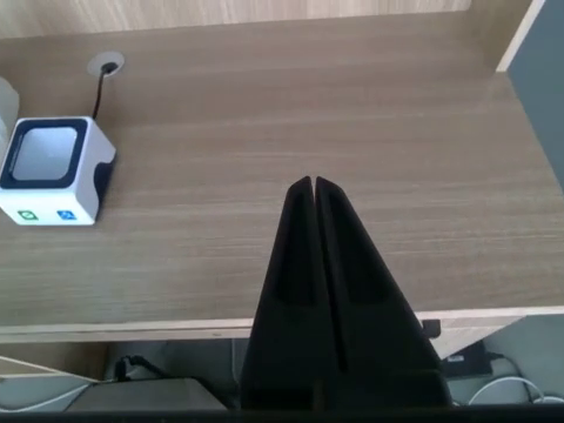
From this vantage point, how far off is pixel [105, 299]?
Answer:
About 0.386 m
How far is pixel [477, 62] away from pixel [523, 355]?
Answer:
About 0.863 m
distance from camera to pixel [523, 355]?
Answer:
About 1.033 m
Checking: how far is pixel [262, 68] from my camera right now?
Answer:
About 0.548 m
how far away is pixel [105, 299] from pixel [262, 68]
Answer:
About 0.368 m
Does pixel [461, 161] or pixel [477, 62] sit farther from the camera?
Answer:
Pixel [477, 62]
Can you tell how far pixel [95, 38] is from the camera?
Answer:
About 0.594 m
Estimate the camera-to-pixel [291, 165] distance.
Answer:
About 0.462 m
